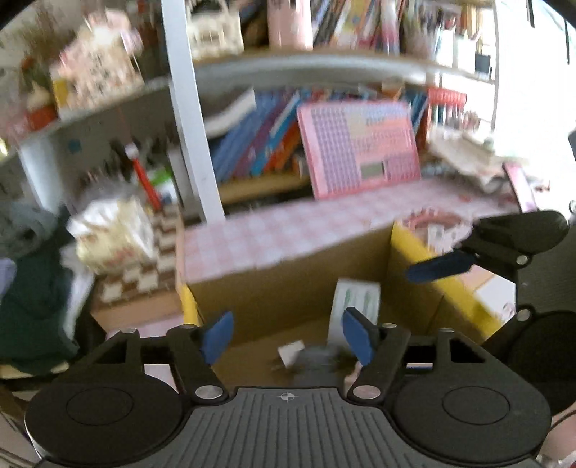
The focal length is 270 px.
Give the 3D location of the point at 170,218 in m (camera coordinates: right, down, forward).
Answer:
(-0.231, -0.058, 0.485)

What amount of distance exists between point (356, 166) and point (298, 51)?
11.34 inches

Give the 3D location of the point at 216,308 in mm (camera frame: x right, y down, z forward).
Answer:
(-74, 61, 261)

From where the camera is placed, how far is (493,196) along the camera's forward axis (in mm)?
569

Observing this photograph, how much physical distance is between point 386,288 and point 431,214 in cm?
28.3

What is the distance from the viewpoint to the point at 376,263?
0.308 meters

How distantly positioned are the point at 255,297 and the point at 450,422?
0.240m

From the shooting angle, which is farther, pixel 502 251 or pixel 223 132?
pixel 223 132

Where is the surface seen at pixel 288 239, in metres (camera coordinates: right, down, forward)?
(-0.002, -0.015, 0.480)

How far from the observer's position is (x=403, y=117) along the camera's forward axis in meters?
0.596

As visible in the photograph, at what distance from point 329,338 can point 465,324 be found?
0.133 metres

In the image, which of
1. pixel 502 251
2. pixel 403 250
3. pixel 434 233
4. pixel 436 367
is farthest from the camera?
pixel 434 233

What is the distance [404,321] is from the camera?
0.310 metres

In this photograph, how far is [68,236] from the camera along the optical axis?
0.383m

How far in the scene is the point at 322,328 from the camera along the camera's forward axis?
321 millimetres

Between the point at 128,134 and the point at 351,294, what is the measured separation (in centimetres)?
72.0

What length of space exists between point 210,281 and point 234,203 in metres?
0.383

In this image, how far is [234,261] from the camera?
442 mm

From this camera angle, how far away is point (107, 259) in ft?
1.094

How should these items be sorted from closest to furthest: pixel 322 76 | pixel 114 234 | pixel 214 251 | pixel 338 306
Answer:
1. pixel 338 306
2. pixel 114 234
3. pixel 214 251
4. pixel 322 76

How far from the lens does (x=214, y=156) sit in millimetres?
560

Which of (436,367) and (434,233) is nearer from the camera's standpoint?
(436,367)
